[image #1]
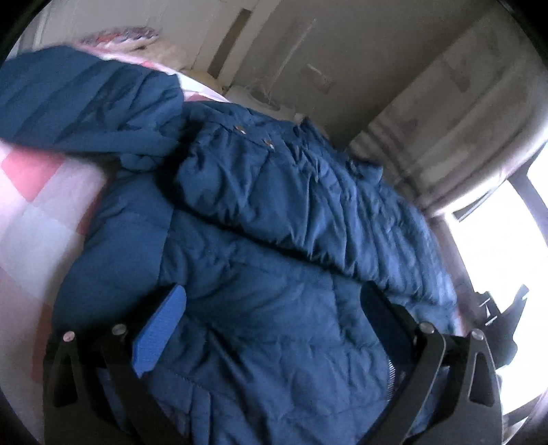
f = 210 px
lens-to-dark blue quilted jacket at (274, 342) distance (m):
0.114
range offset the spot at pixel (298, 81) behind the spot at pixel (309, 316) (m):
0.669
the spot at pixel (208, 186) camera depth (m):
0.133
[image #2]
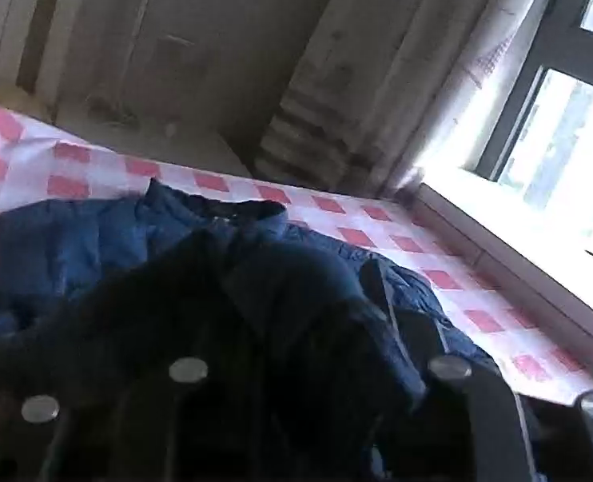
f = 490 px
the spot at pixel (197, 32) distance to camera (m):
1.325
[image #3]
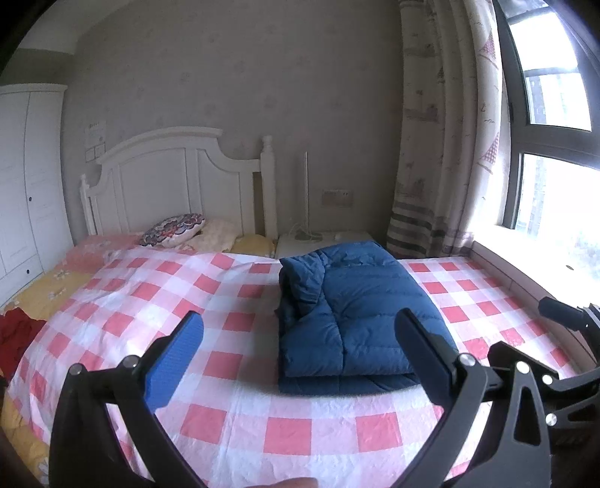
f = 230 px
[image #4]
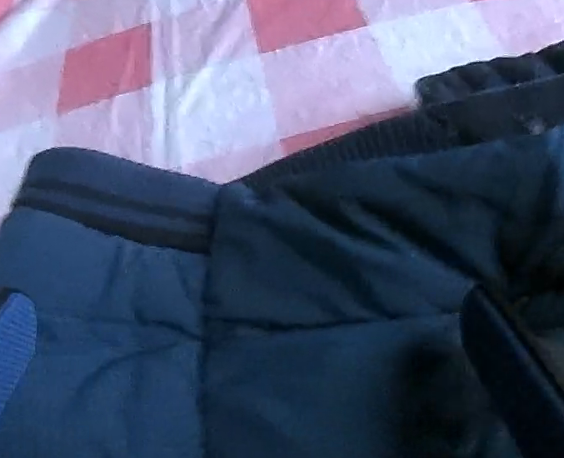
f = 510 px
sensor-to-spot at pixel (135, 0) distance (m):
0.289
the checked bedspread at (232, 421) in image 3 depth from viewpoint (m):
0.229
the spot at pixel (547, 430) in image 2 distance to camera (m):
0.071
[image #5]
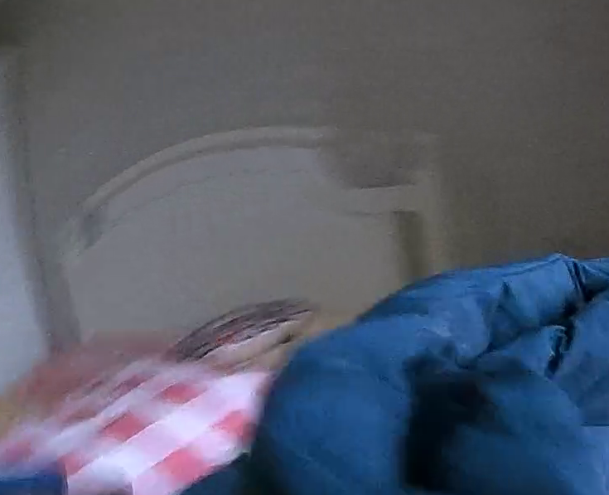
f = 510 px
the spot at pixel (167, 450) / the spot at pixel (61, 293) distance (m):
1.823
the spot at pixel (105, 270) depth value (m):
1.980
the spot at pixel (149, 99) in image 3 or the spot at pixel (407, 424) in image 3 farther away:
spot at pixel (149, 99) in image 3
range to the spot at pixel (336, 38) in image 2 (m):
1.227
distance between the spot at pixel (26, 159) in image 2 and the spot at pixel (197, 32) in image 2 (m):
0.885
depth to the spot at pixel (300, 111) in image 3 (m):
1.095
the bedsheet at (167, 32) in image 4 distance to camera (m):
0.265
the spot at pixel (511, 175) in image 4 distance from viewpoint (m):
0.129
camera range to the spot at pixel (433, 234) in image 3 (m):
0.850
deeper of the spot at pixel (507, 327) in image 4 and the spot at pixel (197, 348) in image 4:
spot at pixel (197, 348) in image 4
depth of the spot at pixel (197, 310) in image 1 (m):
0.109
